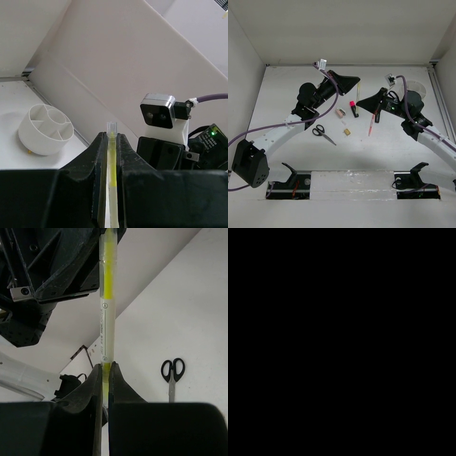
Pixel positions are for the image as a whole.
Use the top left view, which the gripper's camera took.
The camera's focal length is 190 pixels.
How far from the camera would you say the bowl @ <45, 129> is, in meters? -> 0.551
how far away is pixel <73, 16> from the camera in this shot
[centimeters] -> 74.1
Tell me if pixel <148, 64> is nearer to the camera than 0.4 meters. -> nope
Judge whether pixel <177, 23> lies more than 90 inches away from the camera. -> nope
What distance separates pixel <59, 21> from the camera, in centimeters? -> 75.0
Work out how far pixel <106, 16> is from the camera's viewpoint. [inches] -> 27.4
